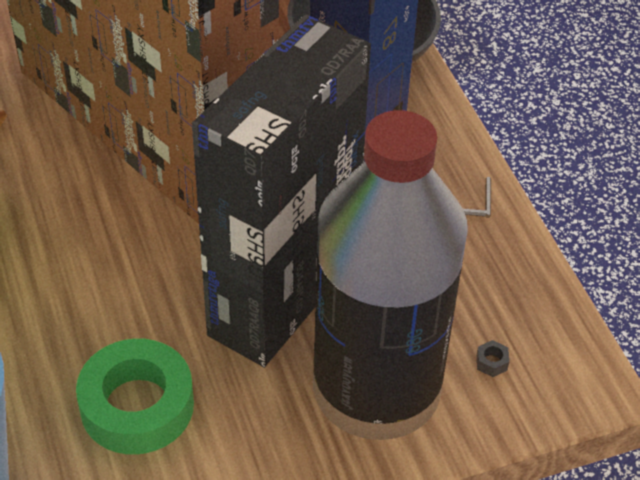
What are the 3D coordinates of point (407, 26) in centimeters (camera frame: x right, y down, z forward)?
(4.9, -11.8, 73.2)

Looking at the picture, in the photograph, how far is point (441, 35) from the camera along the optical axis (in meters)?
2.279

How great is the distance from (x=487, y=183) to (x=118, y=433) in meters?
0.272

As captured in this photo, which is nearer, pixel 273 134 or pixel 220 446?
pixel 273 134

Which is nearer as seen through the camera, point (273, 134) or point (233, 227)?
point (273, 134)

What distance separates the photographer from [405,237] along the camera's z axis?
22.20 inches

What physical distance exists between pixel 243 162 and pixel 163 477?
0.171 m

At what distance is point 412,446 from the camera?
66.5 centimetres

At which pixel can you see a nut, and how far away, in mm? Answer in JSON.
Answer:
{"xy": [492, 351], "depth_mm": 700}

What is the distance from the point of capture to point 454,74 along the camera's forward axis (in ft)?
7.265

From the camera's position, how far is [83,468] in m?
0.652

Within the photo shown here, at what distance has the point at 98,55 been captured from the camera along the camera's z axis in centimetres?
73.8

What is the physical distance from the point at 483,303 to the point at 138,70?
22.6 cm

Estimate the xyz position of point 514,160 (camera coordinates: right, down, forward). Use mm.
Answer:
(307, -126, 2086)

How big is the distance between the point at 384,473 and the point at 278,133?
185 millimetres

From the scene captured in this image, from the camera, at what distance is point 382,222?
56.2 centimetres

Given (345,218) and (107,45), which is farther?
(107,45)

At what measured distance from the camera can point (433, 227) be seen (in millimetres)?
568
